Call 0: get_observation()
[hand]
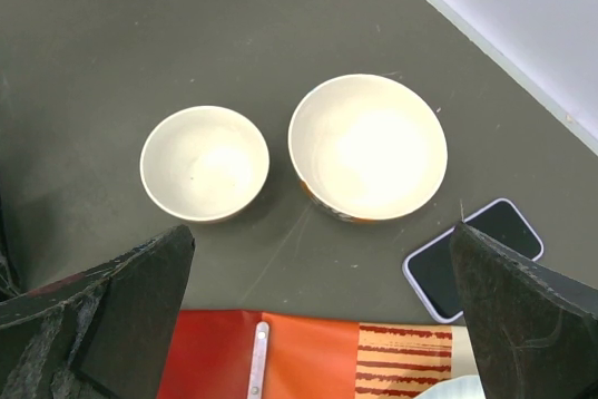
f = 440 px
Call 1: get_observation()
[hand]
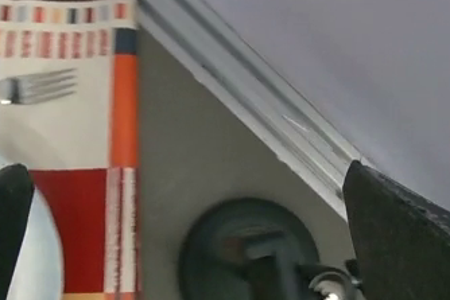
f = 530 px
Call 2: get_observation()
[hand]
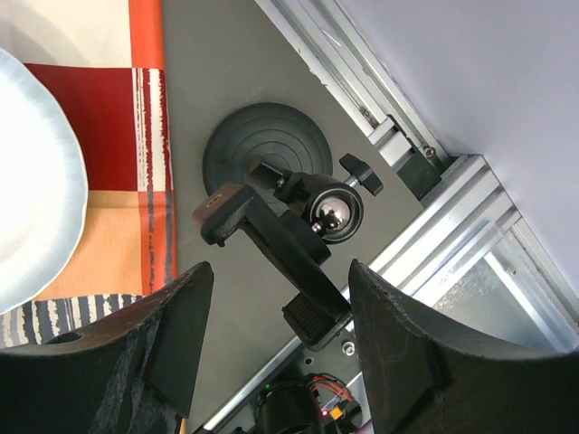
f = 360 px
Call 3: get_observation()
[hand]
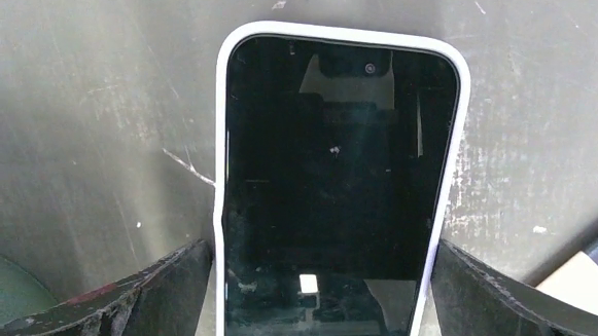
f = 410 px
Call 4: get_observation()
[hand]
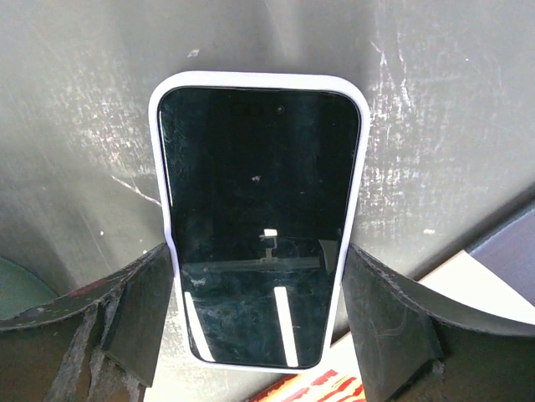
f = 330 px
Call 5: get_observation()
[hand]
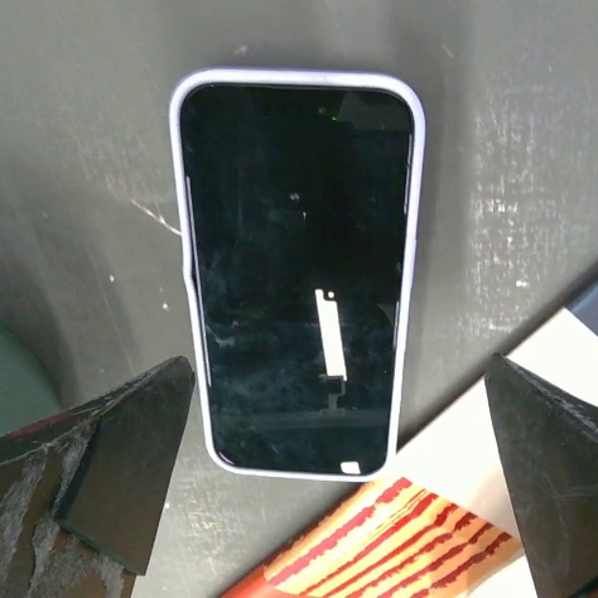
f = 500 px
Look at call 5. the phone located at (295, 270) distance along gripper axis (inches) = 1.3
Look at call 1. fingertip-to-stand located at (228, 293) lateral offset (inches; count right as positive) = +1.0
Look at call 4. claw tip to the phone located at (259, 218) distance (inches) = 0.9
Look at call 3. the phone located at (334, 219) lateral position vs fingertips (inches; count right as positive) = +0.2
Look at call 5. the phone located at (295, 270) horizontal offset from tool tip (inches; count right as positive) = -0.6
